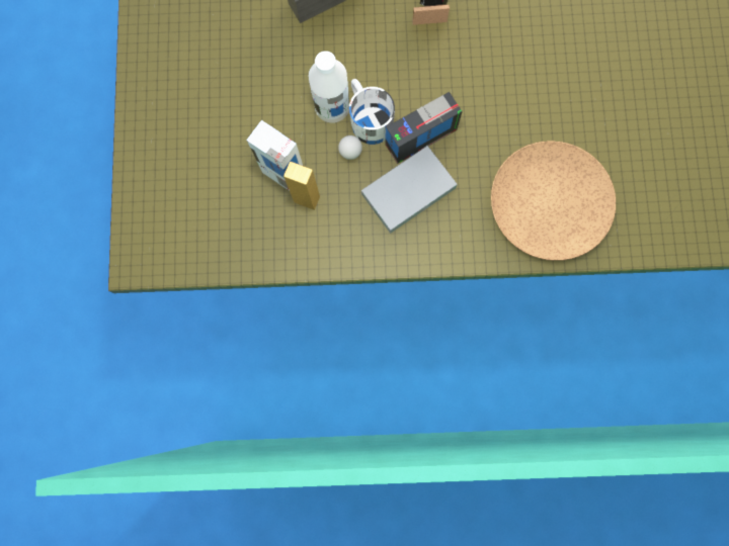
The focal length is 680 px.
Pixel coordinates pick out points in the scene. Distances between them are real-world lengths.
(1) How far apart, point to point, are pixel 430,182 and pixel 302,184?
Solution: Approximately 9 inches
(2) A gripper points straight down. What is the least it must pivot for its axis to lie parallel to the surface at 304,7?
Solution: Approximately 0°
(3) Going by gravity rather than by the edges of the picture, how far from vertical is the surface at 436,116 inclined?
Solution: Approximately 90°
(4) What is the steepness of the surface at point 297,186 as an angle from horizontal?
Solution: Approximately 89°
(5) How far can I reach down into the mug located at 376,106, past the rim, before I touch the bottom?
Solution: Approximately 3 inches
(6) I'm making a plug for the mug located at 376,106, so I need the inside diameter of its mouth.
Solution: Approximately 3 inches
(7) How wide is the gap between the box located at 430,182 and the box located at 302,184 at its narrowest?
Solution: Approximately 3 inches
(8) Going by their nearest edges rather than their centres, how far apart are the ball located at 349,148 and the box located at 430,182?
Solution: Approximately 2 inches
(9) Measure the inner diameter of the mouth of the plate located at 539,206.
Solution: Approximately 8 inches
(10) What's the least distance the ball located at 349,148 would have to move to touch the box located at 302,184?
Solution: Approximately 3 inches
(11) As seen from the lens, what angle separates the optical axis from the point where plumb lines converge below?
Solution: Approximately 11°
